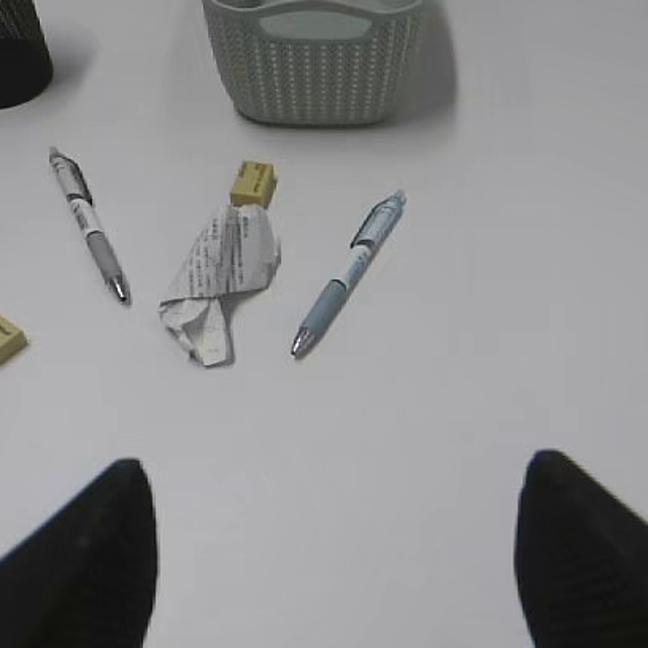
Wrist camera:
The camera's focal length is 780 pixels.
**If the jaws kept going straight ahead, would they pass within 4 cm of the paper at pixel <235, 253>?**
no

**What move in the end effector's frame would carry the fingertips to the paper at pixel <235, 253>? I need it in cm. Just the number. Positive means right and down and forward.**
(-5.3, 5.5, 31.6)

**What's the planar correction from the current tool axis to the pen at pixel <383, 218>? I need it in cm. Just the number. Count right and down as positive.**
(3.2, 4.9)

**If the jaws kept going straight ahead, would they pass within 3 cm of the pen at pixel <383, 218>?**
no

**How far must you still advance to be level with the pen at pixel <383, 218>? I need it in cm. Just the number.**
36.4

